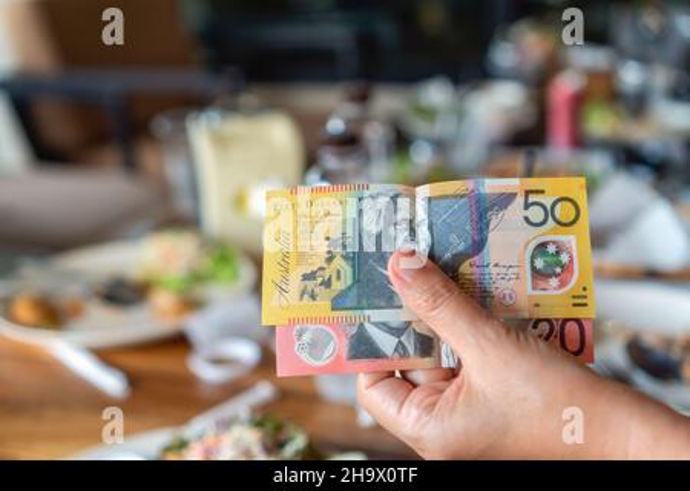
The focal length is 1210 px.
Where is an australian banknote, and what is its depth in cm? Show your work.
Location: (443, 230)
Edge pixels: (266, 255), (588, 243)
Span in the image = √((588 − 266)² + (255 − 243)²) = 322 px
Real span ≈ 15.6 cm
Depth = focal length × real span ÷ span in the image = 1210 × 15.6 ÷ 322 = 58.6 cm
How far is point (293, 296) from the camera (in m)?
0.591
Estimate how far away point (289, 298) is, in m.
0.591
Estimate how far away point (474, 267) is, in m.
0.588
